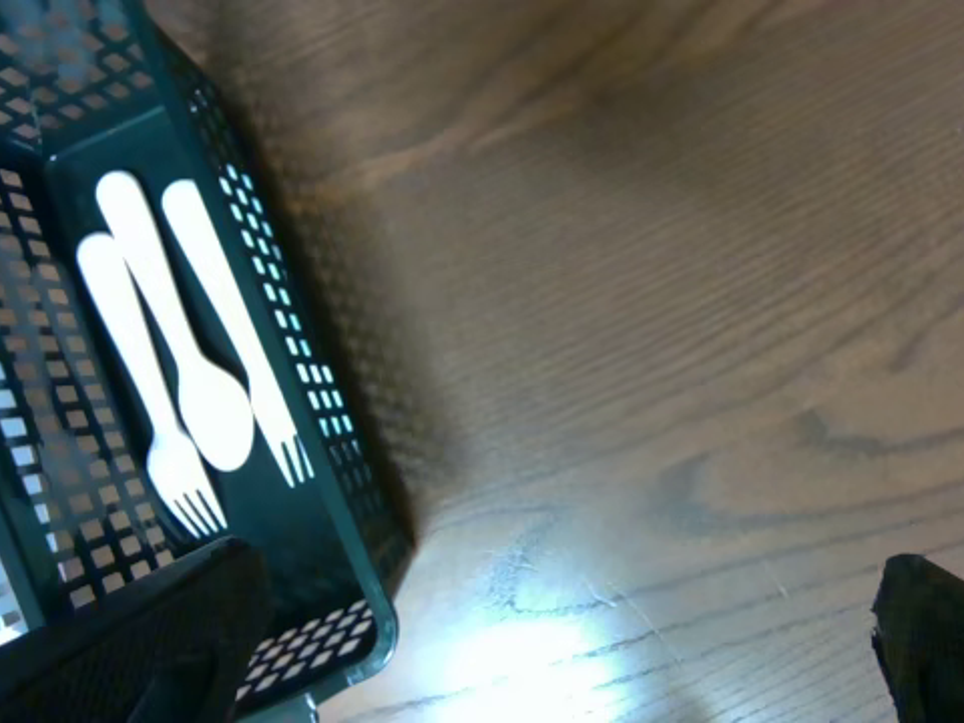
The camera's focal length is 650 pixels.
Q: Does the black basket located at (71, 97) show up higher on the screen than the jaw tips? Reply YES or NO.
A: YES
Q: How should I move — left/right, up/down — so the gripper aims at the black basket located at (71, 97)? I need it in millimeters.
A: Left by 231 mm; up by 57 mm
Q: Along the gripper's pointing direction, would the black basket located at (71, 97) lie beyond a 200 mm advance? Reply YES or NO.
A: YES
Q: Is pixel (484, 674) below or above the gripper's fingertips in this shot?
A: Below
